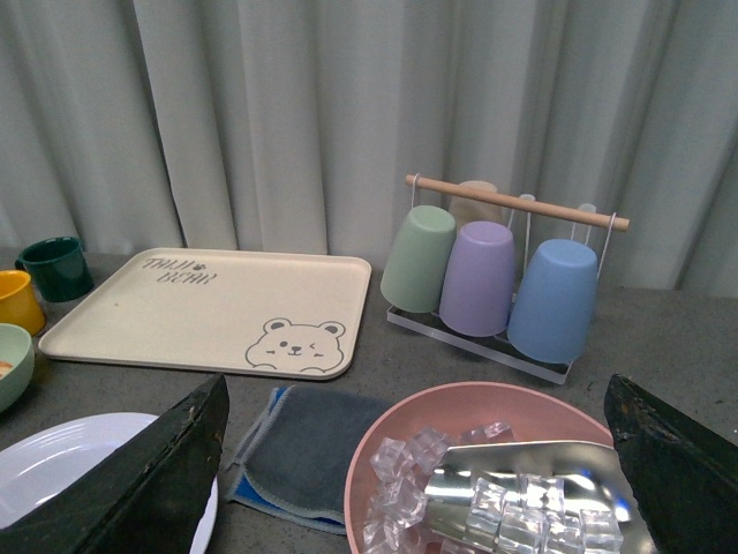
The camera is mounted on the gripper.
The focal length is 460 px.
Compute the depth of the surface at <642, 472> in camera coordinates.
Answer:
about 8.8 cm
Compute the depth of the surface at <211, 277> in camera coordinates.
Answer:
about 69.1 cm
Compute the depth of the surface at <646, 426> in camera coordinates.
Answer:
about 8.6 cm
